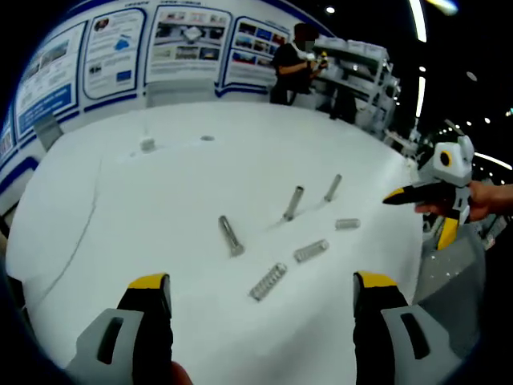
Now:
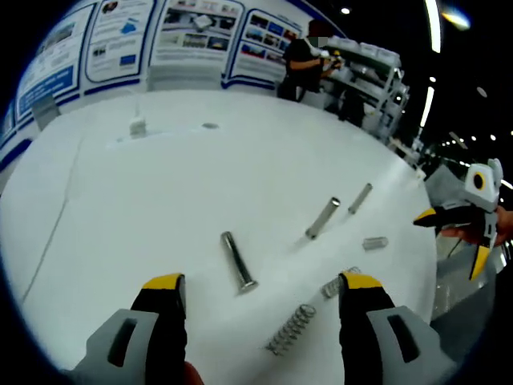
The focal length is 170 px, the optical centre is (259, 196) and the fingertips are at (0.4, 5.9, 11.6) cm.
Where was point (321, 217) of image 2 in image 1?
[292, 202]
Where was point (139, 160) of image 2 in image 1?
[152, 171]
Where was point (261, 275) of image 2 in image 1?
[248, 243]
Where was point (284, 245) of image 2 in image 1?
[266, 224]
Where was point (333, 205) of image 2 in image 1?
[298, 192]
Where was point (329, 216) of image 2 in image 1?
[298, 201]
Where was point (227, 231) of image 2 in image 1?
[222, 215]
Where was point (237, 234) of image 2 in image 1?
[230, 217]
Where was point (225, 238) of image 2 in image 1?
[223, 221]
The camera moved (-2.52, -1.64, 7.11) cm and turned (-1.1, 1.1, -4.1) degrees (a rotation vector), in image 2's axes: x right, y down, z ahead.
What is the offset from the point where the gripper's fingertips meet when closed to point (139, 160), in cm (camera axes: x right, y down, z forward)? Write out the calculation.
Same point in image 1: (152, 171)
Lens distortion: too large to triangulate
Depth by eye: about 21.5 cm
Right of the camera: about -18.9 cm
Down from the camera: about -5.6 cm
Offset = (right, down, depth) - fingertips = (-18.9, -5.6, 21.5) - (0.4, 5.9, 11.6) = (-19.3, -11.5, 9.9) cm
Is that point where the fingertips would close? no
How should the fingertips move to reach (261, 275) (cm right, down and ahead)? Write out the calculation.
Same point in image 1: (248, 243)
Lens distortion: too large to triangulate
Depth by eye: about 14.5 cm
Right of the camera: about 0.2 cm
Down from the camera: about 7.3 cm
Offset = (right, down, depth) - fingertips = (0.2, 7.3, 14.5) - (0.4, 5.9, 11.6) = (-0.2, 1.4, 2.9) cm
Is that point where the fingertips would close? no
